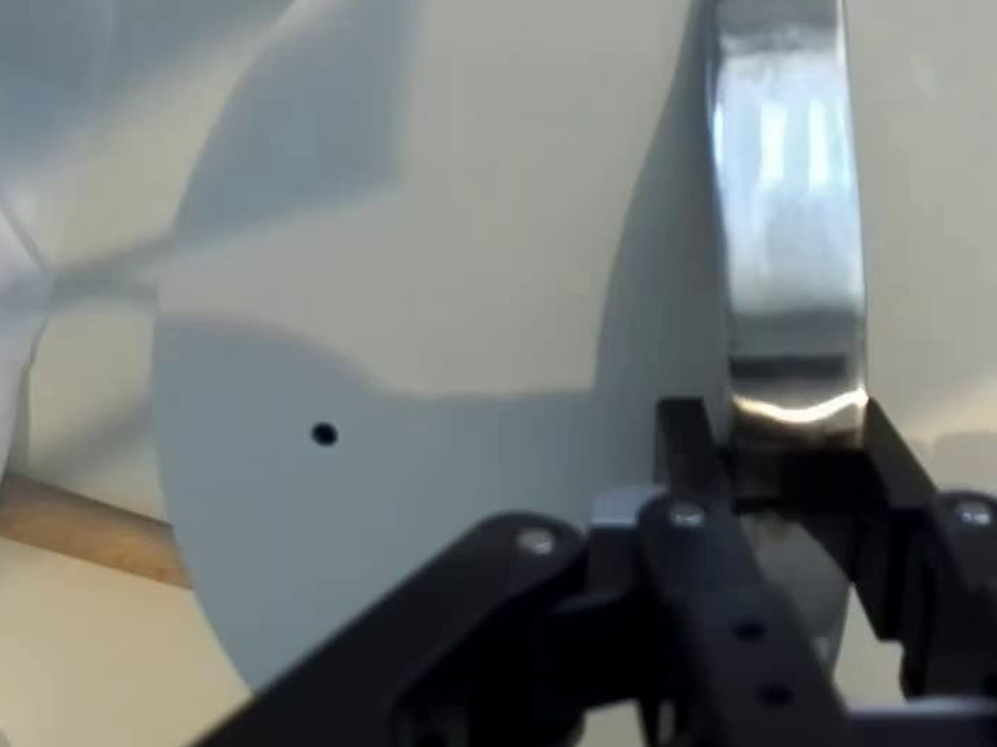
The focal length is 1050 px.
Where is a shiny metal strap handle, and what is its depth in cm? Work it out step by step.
Location: (779, 106)
Edges: (717, 196), (857, 186)
Apparent size = √((857 - 717)² + (196 - 186)²) = 140 px
Real size ≈ 2.1 cm
Distance from the camera = focal length × real size / apparent size = 1050 × 2.1 / 140 = 15.8 cm
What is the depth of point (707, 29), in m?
0.164
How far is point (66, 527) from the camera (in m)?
0.300
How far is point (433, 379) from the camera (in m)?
0.183
